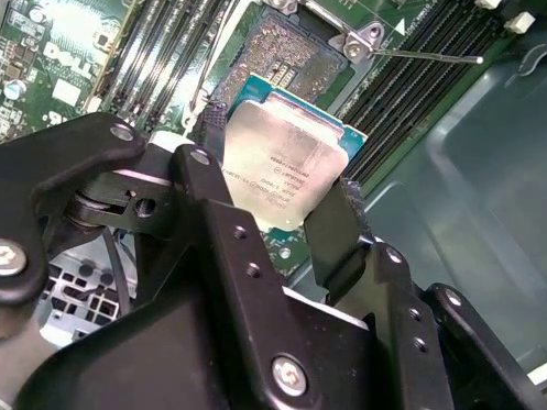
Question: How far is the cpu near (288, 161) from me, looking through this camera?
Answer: 14.4 centimeters.

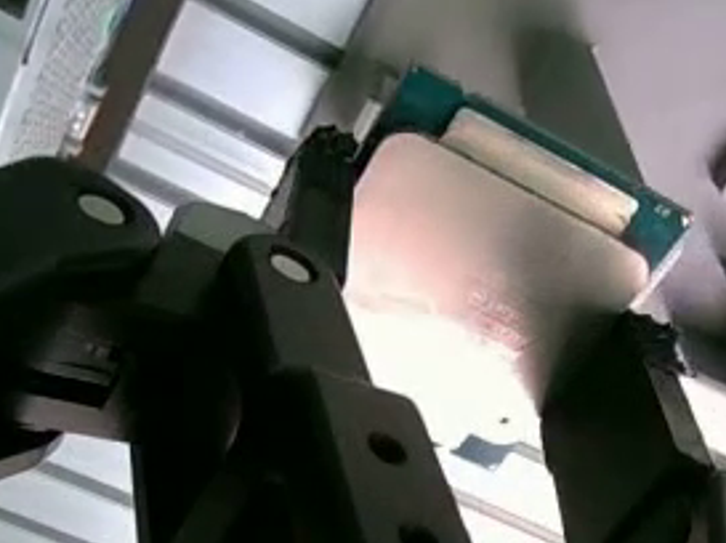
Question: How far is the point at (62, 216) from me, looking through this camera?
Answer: 10.2 centimeters.

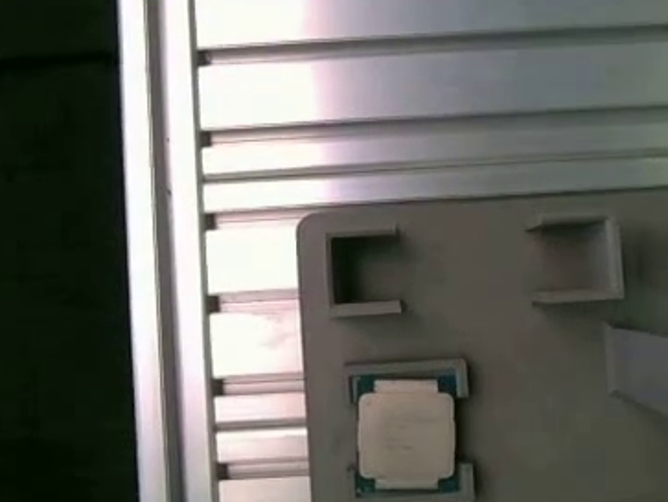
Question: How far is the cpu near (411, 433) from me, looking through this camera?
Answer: 32.5 centimeters.

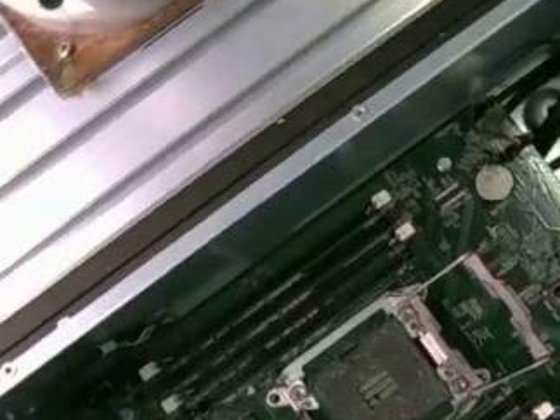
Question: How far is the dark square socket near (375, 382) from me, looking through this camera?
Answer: 35.1 centimeters.

